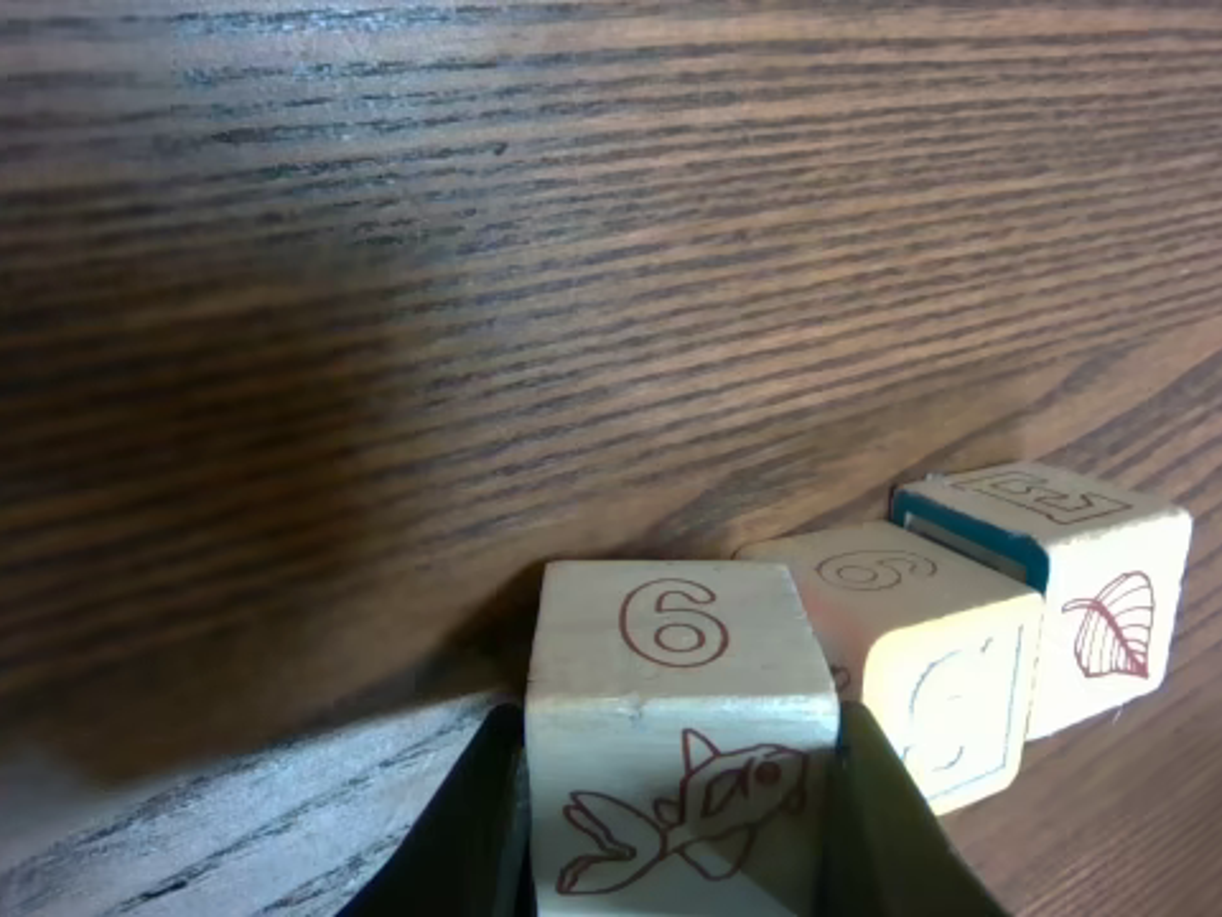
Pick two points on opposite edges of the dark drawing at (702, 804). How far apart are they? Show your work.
Physical span ≈ 2.4 cm
Edge pixels: (566, 820), (804, 793)
Apparent span = √((804 - 566)² + (820 - 793)²) = 240 px
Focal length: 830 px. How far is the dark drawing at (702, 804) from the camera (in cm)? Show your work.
Distance from the camera = focal length × physical span / apparent span = 830 × 2.4 / 240 = 8.3 cm
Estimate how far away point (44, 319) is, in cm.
7.6
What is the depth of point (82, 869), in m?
0.09
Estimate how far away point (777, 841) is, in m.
0.09
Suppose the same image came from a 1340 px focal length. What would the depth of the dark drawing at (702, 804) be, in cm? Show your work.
Distance from the camera = focal length × physical span / apparent span = 1340 × 2.4 / 240 = 13.4 cm
